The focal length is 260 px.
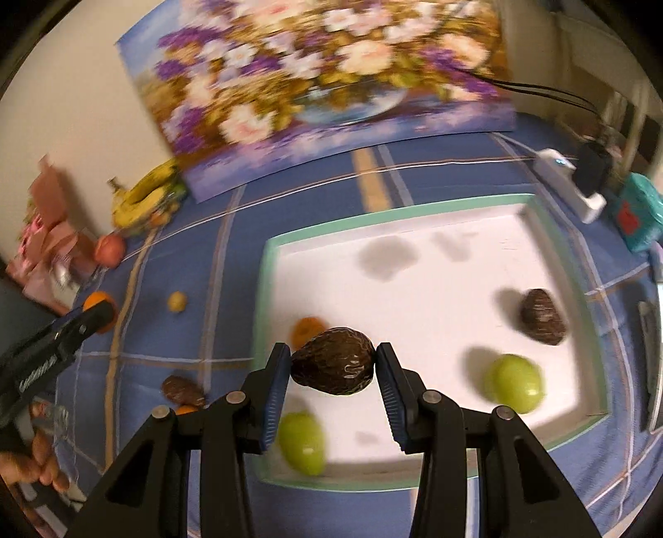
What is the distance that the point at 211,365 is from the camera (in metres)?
0.243

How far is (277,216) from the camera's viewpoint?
1.037 feet

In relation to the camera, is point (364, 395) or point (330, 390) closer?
point (330, 390)

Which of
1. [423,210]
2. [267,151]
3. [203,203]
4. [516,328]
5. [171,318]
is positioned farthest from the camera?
[203,203]

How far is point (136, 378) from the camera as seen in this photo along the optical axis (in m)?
0.261

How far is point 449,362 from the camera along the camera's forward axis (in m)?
0.180

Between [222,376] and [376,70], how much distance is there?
430mm

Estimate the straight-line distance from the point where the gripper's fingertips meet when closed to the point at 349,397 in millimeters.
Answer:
83

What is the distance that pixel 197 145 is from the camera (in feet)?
1.086

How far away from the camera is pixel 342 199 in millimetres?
296

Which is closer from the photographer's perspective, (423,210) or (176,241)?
(423,210)

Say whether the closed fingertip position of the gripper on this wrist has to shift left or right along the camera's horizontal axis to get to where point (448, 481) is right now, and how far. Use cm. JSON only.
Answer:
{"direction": "right", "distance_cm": 2.7}

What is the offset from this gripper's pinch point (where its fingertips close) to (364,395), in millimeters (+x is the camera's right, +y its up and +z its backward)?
(26, -53, -59)

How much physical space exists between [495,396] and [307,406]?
14.9 cm

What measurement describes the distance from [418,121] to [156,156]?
0.508 meters

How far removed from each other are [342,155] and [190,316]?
31.3 cm

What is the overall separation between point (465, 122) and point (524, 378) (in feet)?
1.223

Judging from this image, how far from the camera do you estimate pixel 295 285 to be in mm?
256

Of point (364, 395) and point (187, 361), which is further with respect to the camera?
point (187, 361)

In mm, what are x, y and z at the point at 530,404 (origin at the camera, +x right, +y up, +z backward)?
(137, -83, -119)

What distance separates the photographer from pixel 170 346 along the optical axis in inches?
10.67

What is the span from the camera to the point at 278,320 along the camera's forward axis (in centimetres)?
23.9

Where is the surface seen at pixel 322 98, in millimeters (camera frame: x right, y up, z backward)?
(-12, 264, -291)

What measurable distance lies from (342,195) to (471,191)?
161 mm

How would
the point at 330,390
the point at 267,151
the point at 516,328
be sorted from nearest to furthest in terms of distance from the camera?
the point at 330,390, the point at 516,328, the point at 267,151

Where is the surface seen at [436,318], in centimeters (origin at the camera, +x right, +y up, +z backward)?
(8.9, -2.9, -20.1)

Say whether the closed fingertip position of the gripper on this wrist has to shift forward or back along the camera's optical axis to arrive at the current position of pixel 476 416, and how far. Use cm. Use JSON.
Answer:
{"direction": "back", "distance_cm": 5.9}
